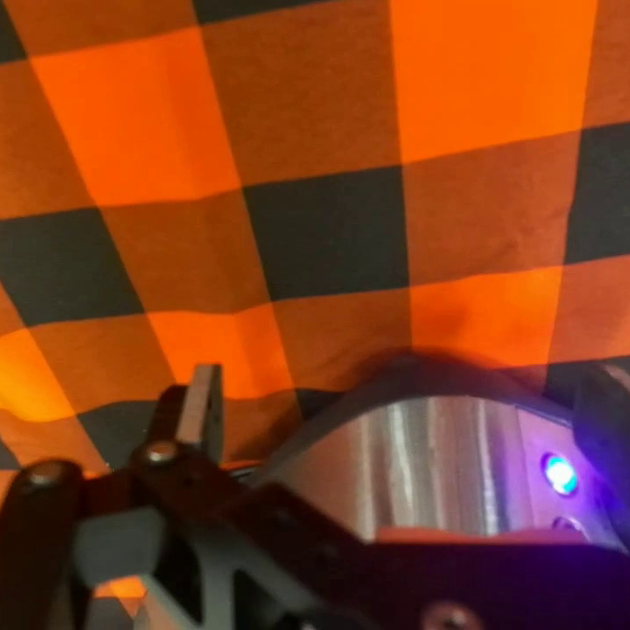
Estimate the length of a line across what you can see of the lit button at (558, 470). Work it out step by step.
Actual size ≈ 1.1 cm
Edge pixels: (548, 454), (572, 493)
Apparent size = √((572 - 548)² + (493 - 454)²) = 46 px
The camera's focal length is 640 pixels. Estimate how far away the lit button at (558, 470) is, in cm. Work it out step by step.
Depth = focal length · actual size / apparent size = 640 · 1.1 / 46 = 15.3 cm
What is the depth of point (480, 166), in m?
0.153
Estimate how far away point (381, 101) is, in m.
0.144
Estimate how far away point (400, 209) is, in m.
0.163
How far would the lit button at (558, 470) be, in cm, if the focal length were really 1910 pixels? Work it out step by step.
Depth = focal length · actual size / apparent size = 1910 · 1.1 / 46 = 45.7 cm
